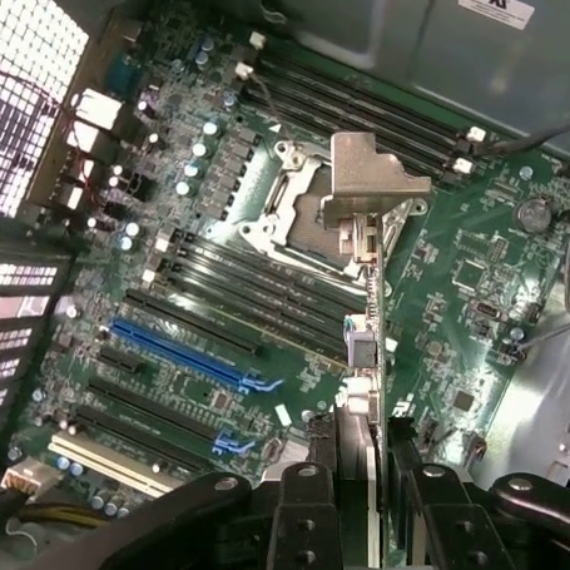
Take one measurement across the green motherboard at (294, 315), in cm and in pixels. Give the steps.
Actual span ≈ 28.2 cm
Endpoints: (85, 231), (500, 399)
Apparent span = √((500 − 85)² + (399 − 231)²) = 448 px
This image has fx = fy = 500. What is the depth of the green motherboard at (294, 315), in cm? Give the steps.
Distance = focal length × actual span / apparent span = 500 × 28.2 / 448 = 31.5 cm
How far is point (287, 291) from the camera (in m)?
0.307
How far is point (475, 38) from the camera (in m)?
0.225
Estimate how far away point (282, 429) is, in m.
0.309
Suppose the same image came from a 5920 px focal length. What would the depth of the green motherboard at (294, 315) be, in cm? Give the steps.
Distance = focal length × actual span / apparent span = 5920 × 28.2 / 448 = 372.6 cm
